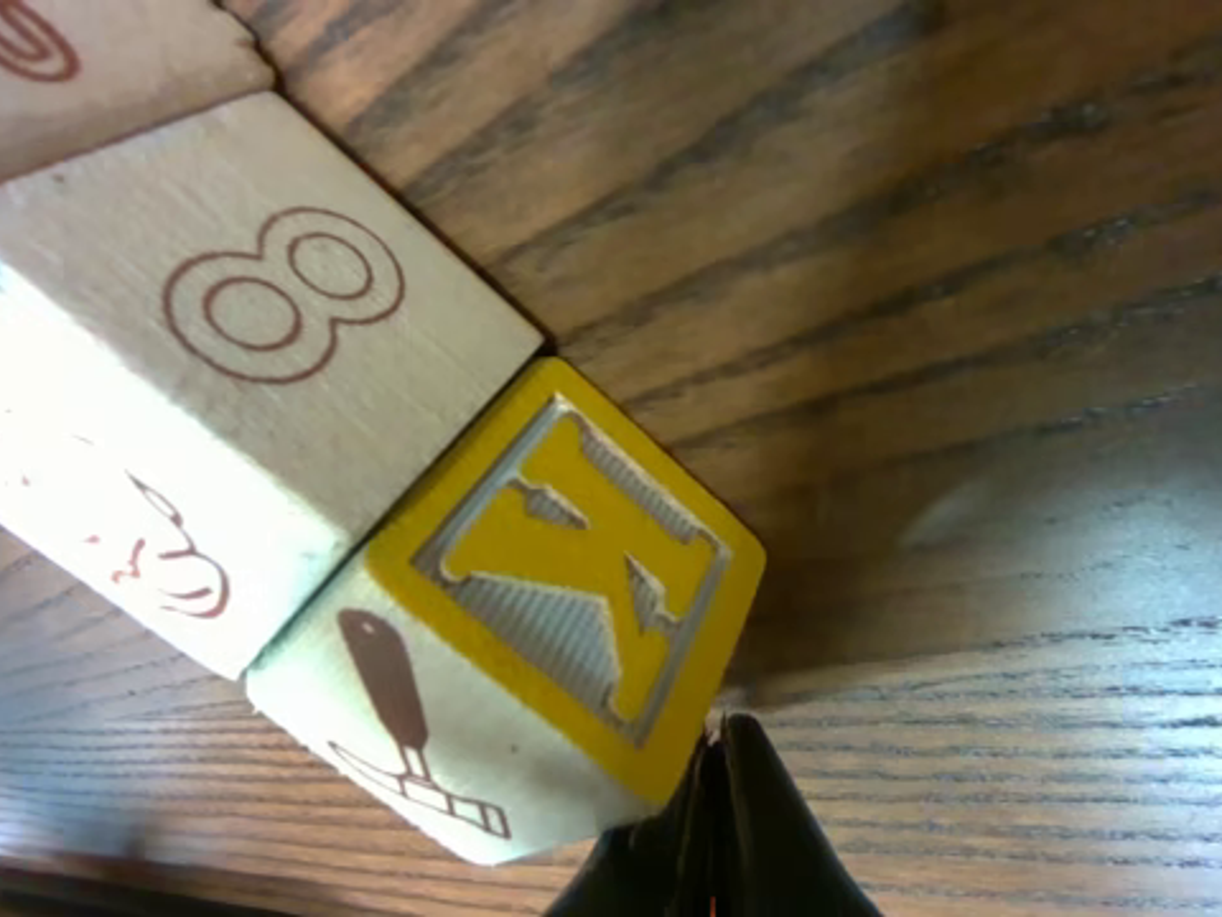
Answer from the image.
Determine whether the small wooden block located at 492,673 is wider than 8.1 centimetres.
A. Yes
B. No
B
